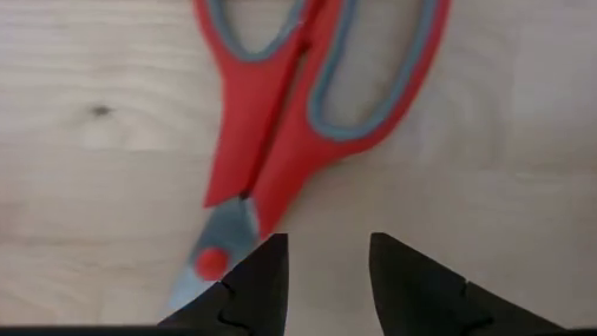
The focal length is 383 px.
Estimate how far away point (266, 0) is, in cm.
11.7
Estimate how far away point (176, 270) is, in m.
0.130
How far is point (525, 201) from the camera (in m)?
0.114
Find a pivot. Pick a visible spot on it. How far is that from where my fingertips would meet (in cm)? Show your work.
Where the fingertips would meet: at (327, 249), depth ≈ 10.9 cm
Pivot: at (211, 258), depth ≈ 12.3 cm
Forward = object depth - fingertip depth = 12.3 - 10.9 = 1.4 cm
Right of the fingertips ≈ -3.6 cm
Down from the fingertips ≈ 0.6 cm
Distance = √(forward² + right² + down²) = √(1.4² + (-3.6)² + 0.6²) = 3.9 cm
